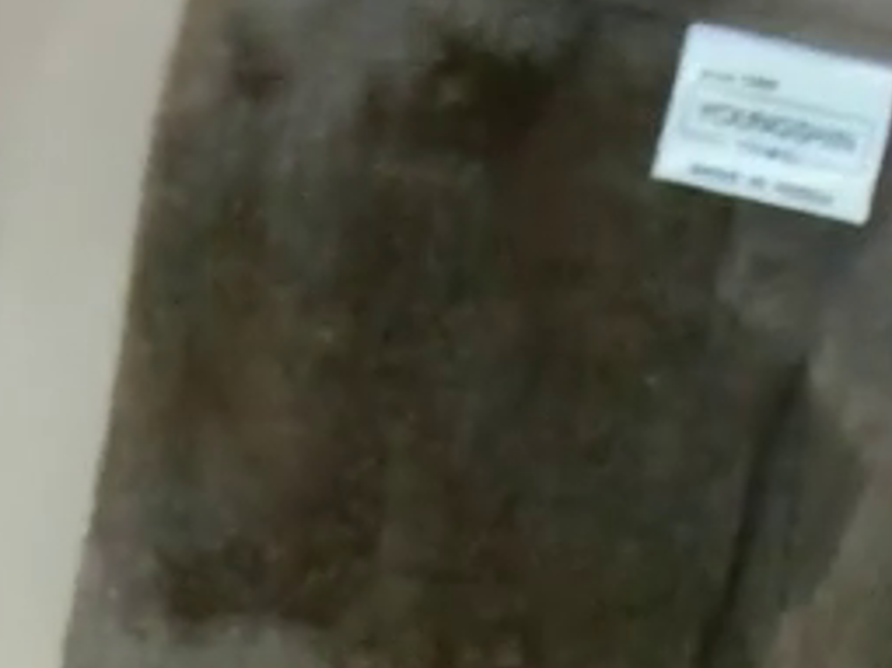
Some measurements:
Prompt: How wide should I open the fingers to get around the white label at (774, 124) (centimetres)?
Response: about 3.2cm

